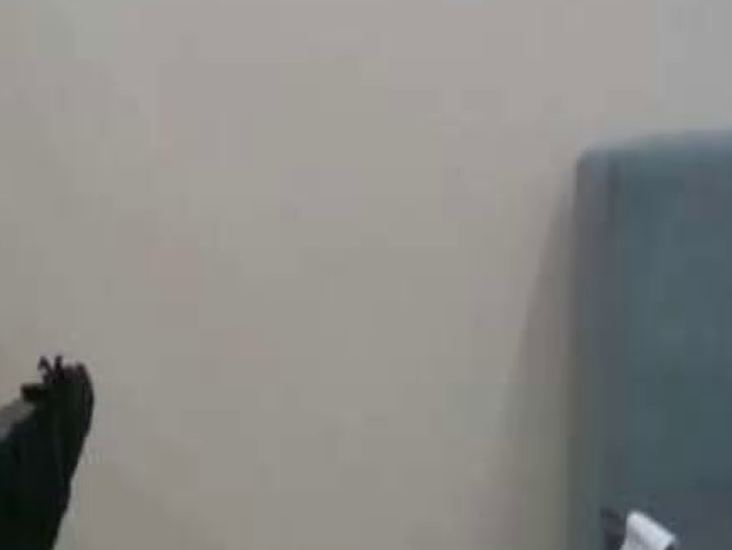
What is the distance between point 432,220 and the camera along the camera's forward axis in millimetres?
1079

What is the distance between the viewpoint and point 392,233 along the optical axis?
107.4 centimetres

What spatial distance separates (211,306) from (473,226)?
0.35 m

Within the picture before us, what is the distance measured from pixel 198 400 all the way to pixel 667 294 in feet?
1.92

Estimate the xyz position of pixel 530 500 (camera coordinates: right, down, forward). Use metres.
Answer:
(0.225, 0.233, 1.107)

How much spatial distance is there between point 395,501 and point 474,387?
0.516ft

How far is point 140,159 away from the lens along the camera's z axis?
104.1cm

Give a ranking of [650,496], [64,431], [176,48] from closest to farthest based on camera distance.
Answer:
[64,431] < [650,496] < [176,48]

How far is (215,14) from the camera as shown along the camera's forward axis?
1043 millimetres

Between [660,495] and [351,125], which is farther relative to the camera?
[351,125]

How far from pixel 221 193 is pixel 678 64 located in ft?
1.99

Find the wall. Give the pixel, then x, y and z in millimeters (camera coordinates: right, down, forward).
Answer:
(309, 127), at (-72, -137, 1060)

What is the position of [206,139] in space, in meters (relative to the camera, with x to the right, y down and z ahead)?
(-0.200, -0.125, 1.048)

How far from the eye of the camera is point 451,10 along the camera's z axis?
3.509ft

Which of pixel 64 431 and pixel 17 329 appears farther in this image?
pixel 17 329

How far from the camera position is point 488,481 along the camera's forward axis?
1100mm

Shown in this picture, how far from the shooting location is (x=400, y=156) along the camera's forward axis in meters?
1.07

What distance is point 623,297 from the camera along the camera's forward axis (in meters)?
0.95
